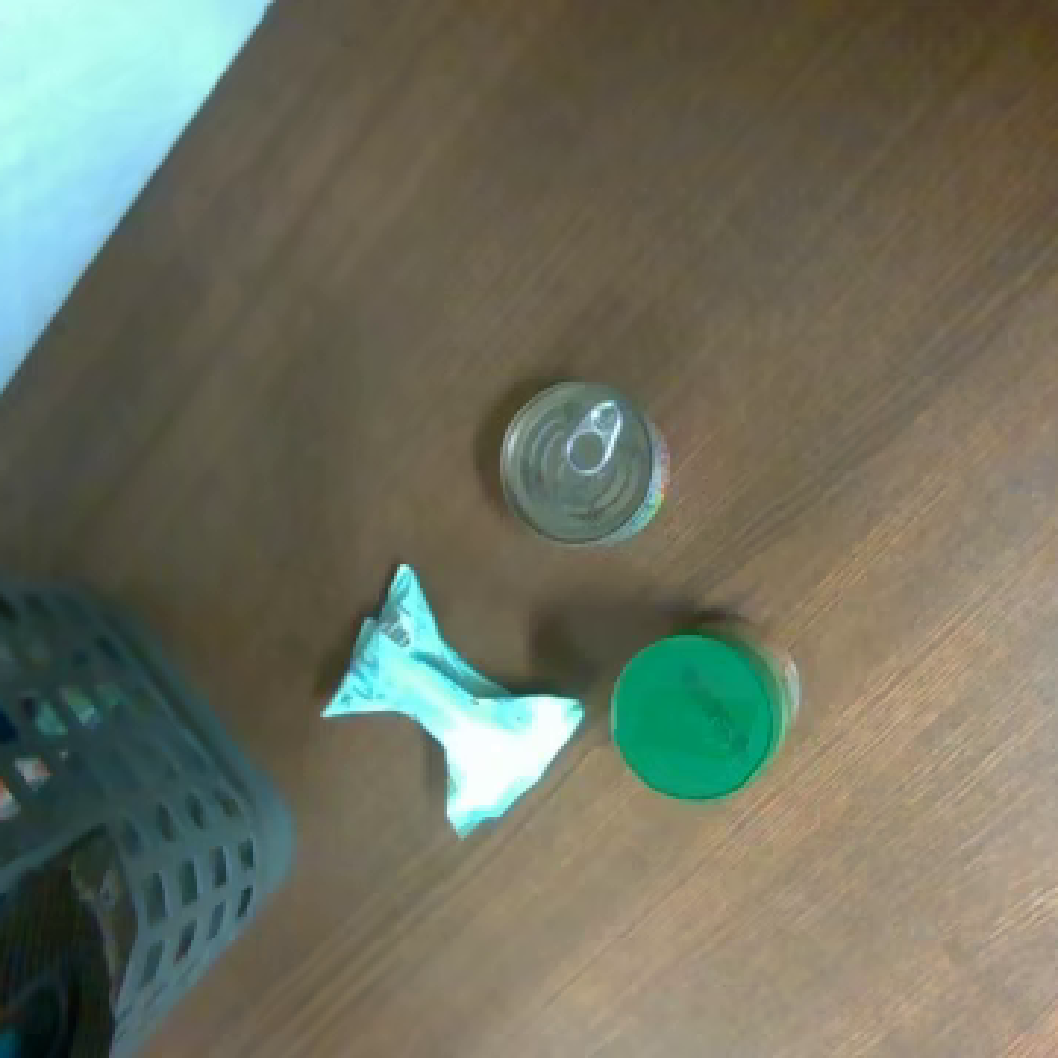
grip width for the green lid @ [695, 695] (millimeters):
67
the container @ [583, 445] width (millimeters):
80
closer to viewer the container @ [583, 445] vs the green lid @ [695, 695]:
green lid
